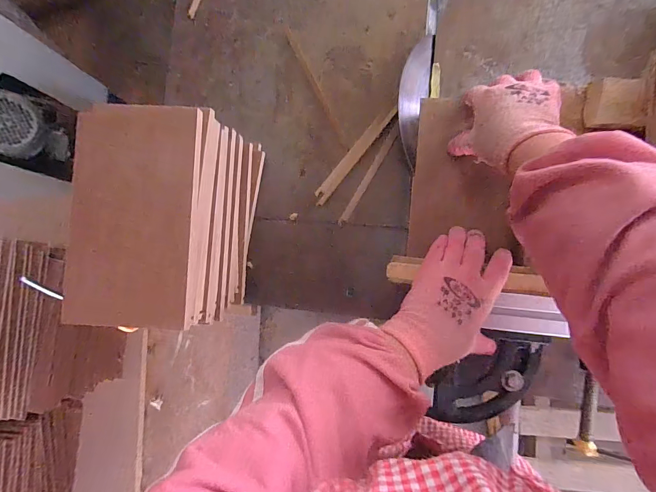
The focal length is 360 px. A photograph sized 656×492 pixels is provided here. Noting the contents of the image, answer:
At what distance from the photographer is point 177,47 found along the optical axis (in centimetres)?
50.7

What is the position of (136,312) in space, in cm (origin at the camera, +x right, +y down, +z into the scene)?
(-31.9, 11.0, 59.2)

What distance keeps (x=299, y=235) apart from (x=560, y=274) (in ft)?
0.944

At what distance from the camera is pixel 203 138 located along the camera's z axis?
33.1cm

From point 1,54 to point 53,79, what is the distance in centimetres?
12.3

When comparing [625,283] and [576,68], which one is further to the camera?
[576,68]

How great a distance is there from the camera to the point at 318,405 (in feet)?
0.878

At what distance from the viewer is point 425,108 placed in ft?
1.475

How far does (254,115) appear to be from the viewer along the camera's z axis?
0.482 m

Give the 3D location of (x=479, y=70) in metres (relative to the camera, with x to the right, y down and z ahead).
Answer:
(0.189, -0.218, 0.442)

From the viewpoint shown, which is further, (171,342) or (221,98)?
(171,342)

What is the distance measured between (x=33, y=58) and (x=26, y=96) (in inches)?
4.18

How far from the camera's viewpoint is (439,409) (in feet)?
1.379

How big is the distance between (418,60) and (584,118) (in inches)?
7.97

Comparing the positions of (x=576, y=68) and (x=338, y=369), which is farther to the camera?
(x=576, y=68)

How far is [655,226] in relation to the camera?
0.214 meters

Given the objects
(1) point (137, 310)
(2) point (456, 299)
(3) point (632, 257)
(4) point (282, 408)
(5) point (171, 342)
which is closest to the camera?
(3) point (632, 257)

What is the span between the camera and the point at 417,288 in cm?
37.4

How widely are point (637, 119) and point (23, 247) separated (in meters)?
0.705

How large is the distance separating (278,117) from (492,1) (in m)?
0.299

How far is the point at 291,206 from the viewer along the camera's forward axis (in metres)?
0.461

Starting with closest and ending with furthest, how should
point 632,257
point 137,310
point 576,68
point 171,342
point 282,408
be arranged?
point 632,257
point 282,408
point 576,68
point 137,310
point 171,342

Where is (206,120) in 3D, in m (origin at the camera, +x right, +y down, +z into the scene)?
(-0.113, -0.116, 0.331)
